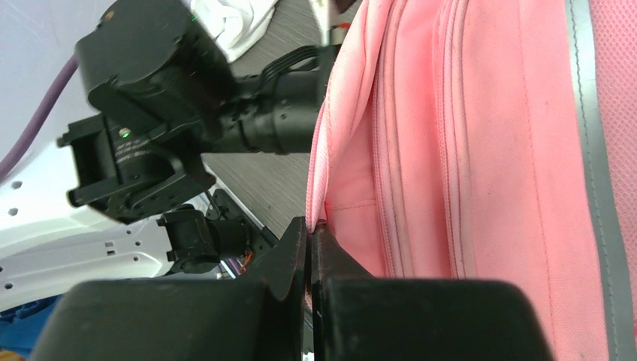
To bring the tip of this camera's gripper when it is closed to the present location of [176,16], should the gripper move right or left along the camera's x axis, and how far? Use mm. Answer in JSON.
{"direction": "left", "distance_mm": 62}

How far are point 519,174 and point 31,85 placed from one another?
2.122 ft

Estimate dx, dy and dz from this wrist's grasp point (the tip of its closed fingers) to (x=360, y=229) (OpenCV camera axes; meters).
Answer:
(0.027, 0.005, 0.019)

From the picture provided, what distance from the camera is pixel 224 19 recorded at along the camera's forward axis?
51.6 cm

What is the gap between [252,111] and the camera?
0.680 feet

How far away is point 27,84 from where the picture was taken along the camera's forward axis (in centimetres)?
48.8

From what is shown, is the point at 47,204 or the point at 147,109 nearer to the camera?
the point at 147,109

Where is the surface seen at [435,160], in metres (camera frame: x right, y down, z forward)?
(0.061, -0.012, 0.164)

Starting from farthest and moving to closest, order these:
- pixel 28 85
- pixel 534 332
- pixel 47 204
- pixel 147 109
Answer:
pixel 28 85, pixel 47 204, pixel 147 109, pixel 534 332

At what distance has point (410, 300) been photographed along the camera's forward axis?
0.107 ft

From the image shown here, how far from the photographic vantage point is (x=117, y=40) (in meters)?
0.158

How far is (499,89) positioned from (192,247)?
38.9 centimetres

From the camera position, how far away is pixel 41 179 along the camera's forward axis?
21.9 cm

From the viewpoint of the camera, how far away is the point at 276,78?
0.208 m

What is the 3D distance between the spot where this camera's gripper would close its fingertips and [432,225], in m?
0.065

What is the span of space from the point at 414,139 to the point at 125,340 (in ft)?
0.504

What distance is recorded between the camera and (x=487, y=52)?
0.151m

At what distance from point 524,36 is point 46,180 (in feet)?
0.964

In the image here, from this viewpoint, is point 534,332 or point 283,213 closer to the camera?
point 534,332

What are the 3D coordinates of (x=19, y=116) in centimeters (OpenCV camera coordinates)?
(-46.4, -10.6, 50.5)

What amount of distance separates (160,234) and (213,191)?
0.197m

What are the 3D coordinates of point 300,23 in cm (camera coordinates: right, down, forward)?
(-2.0, -23.1, 46.4)

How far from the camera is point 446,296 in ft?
0.108

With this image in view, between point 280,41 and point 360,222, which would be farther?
point 280,41

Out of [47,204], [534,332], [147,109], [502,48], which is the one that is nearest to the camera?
[534,332]

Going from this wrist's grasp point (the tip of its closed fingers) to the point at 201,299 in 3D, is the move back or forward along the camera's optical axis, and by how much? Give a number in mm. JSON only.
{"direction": "back", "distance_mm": 117}

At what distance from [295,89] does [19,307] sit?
521 mm
